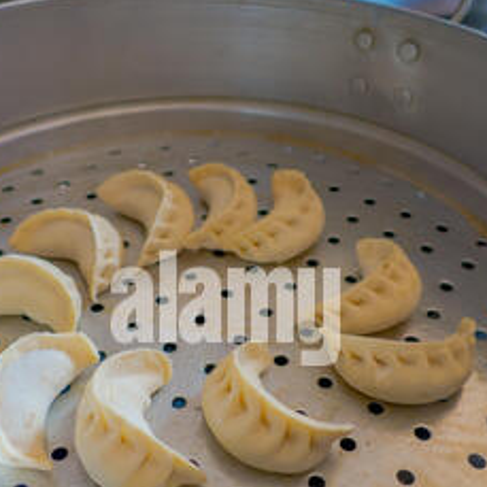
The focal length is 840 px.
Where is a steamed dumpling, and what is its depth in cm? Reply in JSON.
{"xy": [262, 417], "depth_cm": 39.4}
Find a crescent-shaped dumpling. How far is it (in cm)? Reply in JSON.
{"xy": [128, 430], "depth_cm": 38.3}
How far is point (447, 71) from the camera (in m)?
0.519
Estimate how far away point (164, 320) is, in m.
0.466
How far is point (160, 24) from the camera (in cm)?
56.7
